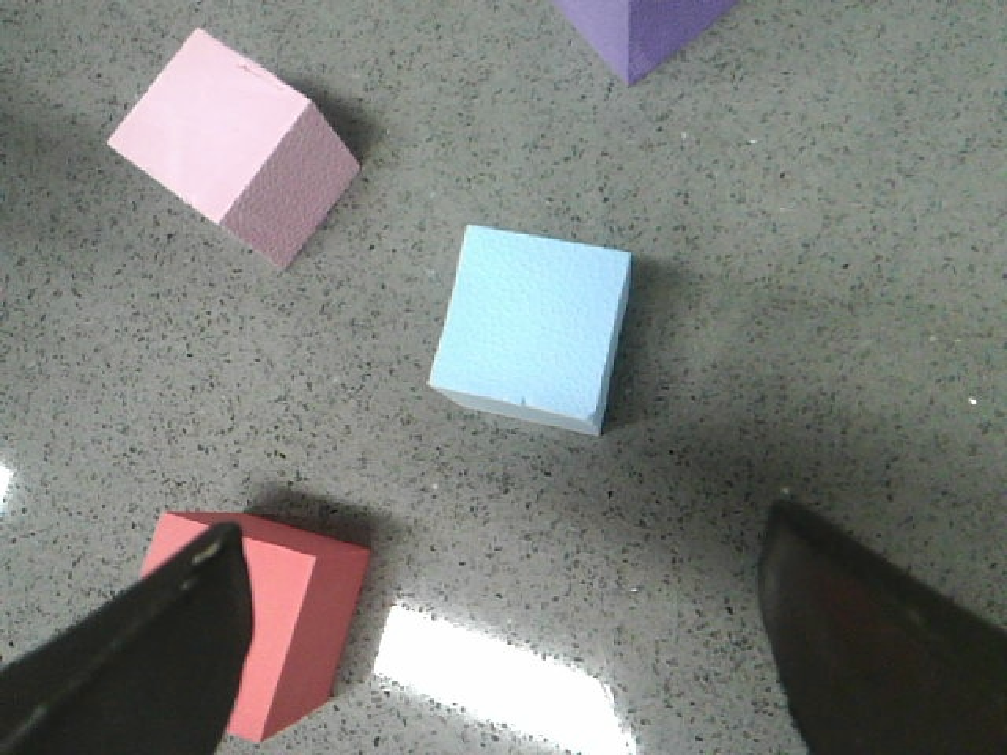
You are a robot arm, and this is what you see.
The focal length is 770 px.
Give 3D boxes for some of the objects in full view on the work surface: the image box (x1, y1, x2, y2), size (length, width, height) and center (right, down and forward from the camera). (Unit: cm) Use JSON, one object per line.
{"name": "pink cube", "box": [109, 30, 360, 267], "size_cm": [6.4, 5.8, 6.1], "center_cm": [-10.8, -9.2, 32.7]}

